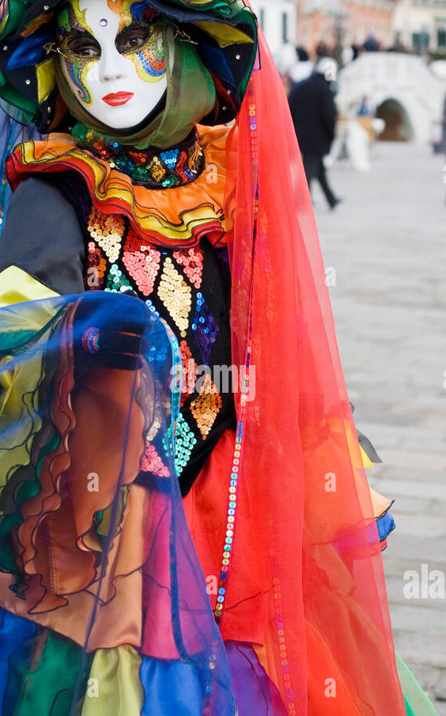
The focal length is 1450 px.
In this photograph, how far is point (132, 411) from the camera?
1983 mm

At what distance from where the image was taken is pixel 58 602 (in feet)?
6.65

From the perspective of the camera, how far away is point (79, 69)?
88.8 inches

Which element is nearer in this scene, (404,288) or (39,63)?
(39,63)

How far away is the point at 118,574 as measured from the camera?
1.99 metres

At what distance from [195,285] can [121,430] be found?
351 mm

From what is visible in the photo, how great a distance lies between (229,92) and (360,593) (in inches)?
32.3

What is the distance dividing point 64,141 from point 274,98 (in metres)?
0.33

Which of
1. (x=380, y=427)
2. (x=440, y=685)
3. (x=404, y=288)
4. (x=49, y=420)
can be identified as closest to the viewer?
(x=49, y=420)

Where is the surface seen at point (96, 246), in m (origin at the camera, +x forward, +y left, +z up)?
(2.22, 0.19, 0.17)

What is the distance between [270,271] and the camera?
2.21m

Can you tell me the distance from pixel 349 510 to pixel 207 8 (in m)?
0.79

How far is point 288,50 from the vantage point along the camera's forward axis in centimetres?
2337

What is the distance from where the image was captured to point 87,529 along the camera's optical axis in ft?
6.61

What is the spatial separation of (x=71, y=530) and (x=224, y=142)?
730mm

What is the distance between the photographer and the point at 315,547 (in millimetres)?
2179

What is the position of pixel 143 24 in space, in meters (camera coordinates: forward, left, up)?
(2.26, 0.12, 0.51)

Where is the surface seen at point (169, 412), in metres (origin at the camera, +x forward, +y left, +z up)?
(2.00, 0.07, -0.08)

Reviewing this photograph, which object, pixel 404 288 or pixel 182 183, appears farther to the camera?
pixel 404 288

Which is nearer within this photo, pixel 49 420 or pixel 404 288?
pixel 49 420

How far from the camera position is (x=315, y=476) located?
7.31 ft

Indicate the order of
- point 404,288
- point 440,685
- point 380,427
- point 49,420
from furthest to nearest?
point 404,288
point 380,427
point 440,685
point 49,420

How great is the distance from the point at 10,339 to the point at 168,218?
376mm
